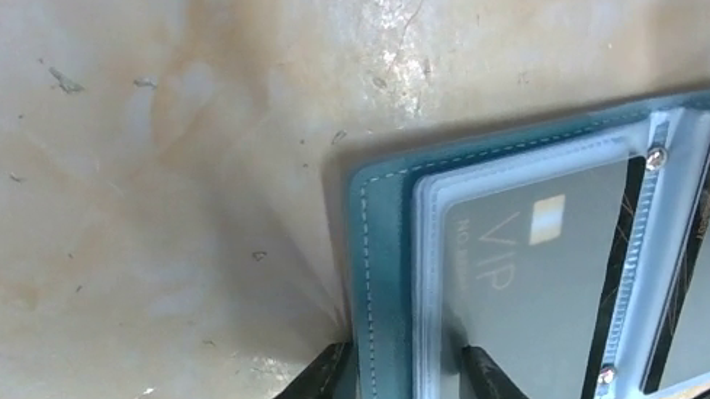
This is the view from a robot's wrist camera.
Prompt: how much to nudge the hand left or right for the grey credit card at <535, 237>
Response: 30 mm right

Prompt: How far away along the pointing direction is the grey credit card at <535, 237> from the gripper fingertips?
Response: approx. 19 mm

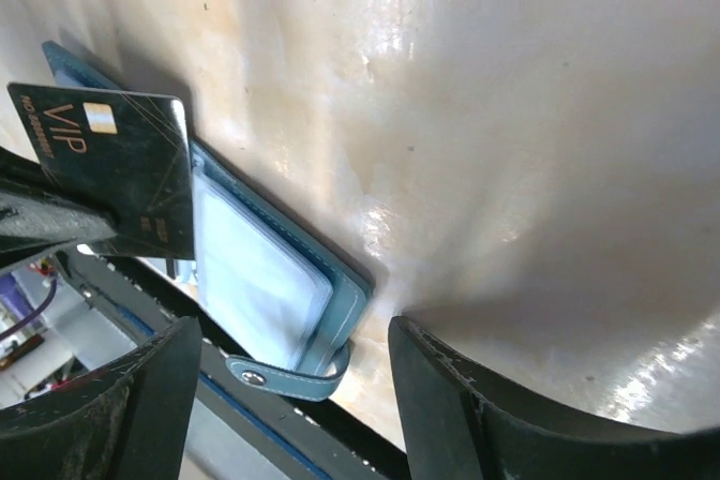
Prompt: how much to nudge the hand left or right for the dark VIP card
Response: 64 mm left

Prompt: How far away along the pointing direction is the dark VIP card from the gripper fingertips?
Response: approx. 53 mm

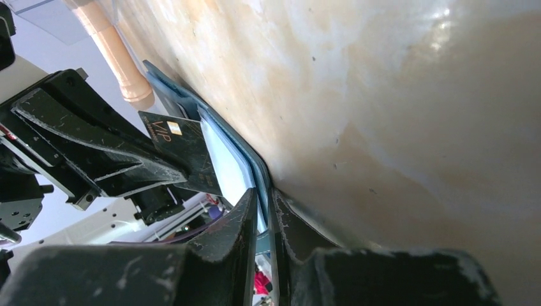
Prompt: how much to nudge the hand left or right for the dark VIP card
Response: 61 mm left

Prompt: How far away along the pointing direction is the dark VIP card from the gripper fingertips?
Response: approx. 52 mm

